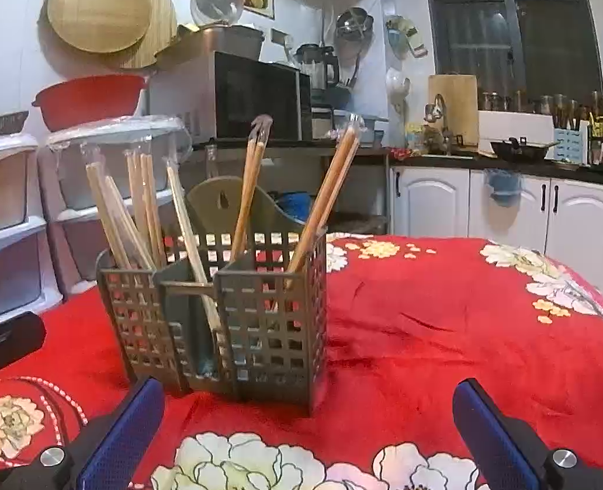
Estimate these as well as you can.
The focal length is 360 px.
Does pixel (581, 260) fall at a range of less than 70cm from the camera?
no
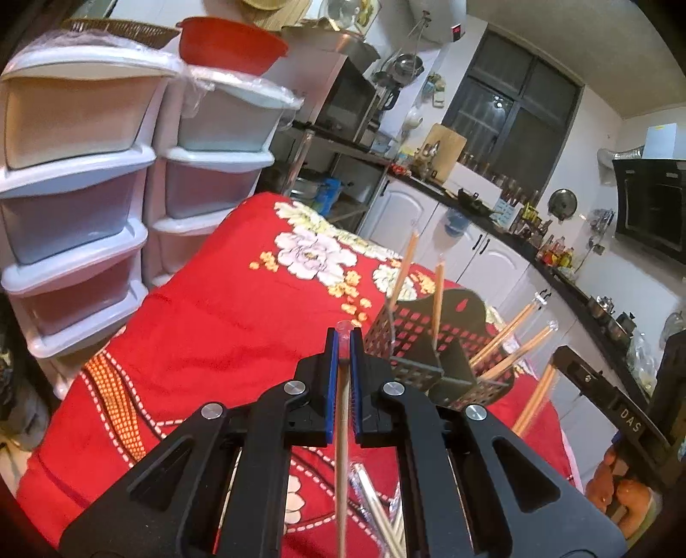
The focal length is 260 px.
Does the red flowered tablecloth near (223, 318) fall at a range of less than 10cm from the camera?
no
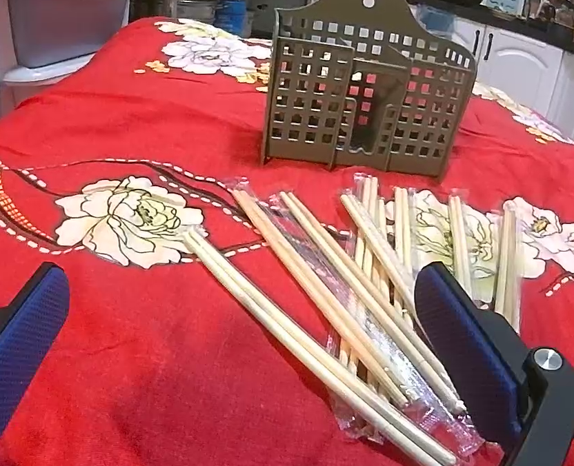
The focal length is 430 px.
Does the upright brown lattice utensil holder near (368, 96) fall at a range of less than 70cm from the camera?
yes
